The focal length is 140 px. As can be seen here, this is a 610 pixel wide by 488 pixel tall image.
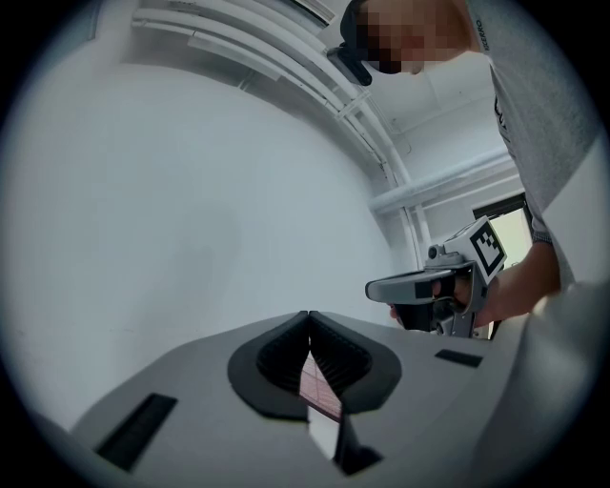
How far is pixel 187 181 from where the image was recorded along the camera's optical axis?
467 millimetres

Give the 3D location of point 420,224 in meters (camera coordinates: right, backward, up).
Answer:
(1.332, -1.411, 0.192)

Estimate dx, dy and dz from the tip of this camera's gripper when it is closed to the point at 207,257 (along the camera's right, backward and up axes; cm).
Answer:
(-37.5, -36.3, -1.0)

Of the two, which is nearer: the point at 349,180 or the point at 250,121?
the point at 250,121

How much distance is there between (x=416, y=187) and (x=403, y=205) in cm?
26.4

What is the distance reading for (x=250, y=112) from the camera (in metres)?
0.77

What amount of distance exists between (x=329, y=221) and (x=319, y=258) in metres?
0.30

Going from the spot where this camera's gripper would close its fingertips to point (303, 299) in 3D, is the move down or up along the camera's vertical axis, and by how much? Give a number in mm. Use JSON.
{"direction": "down", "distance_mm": 255}

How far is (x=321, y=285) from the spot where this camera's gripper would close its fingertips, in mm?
755

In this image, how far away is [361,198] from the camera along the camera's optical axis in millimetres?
1516

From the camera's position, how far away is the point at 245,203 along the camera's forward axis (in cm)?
63.1

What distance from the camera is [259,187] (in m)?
0.70

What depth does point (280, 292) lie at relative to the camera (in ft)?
2.12

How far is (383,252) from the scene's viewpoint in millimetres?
1576

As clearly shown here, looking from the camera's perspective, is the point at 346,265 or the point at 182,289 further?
the point at 346,265

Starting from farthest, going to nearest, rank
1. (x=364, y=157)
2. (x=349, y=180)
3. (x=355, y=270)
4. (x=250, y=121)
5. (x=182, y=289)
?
(x=364, y=157) → (x=349, y=180) → (x=355, y=270) → (x=250, y=121) → (x=182, y=289)

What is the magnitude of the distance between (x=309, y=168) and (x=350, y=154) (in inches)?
39.71

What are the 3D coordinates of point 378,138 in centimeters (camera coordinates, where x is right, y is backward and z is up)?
(94.0, -151.5, 132.5)

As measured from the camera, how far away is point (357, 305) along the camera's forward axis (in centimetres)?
102.2

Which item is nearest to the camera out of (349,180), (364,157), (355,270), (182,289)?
(182,289)

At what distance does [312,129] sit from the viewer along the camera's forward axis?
1.23 m

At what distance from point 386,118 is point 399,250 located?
1874 mm

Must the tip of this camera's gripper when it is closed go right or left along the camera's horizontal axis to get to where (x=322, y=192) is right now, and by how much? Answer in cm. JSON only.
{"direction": "right", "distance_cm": 11.7}

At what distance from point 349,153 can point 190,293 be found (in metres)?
2.04

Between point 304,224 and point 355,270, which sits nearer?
point 304,224

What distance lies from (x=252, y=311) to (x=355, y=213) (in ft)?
3.82

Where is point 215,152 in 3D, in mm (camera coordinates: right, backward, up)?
(-441, -572, 431)
